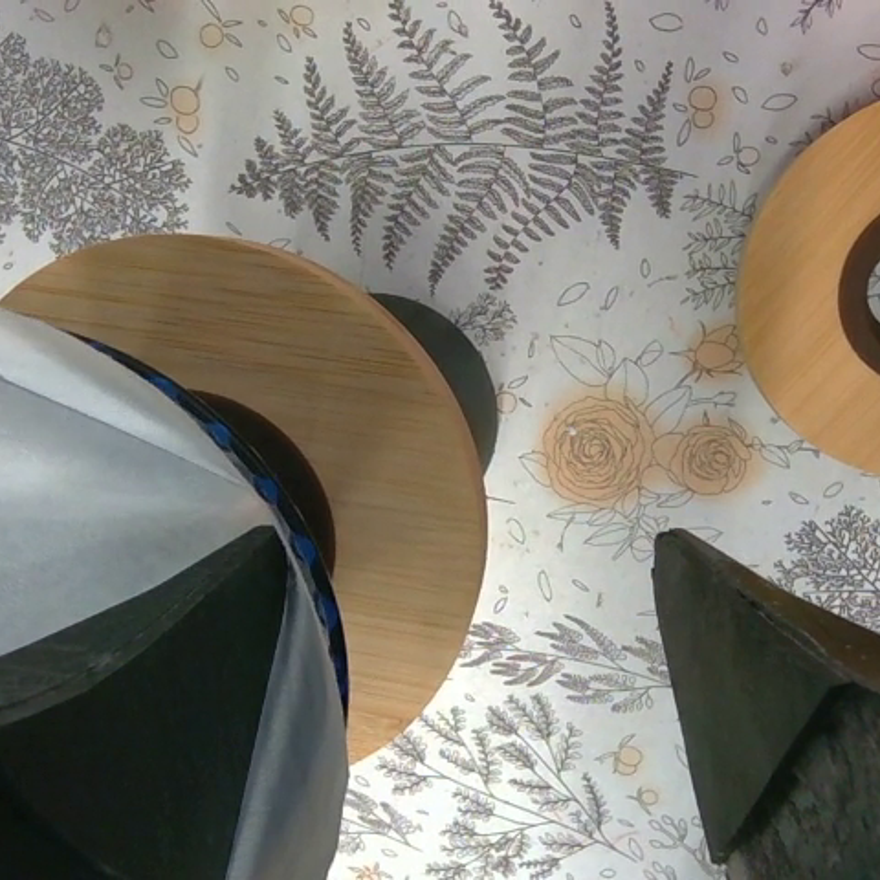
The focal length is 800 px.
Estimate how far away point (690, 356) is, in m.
0.280
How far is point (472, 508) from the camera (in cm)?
15.3
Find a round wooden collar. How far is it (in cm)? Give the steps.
Position in the image: (215, 307)
Edge pixels: (142, 237), (459, 648)
Apparent size = sqrt((459 - 142)^2 + (648 - 237)^2) = 519 px
Physical size ≈ 10.0 cm
Depth = focal length * physical size / apparent size = 800 * 10.0 / 519 = 15.4 cm
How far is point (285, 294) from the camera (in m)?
0.148
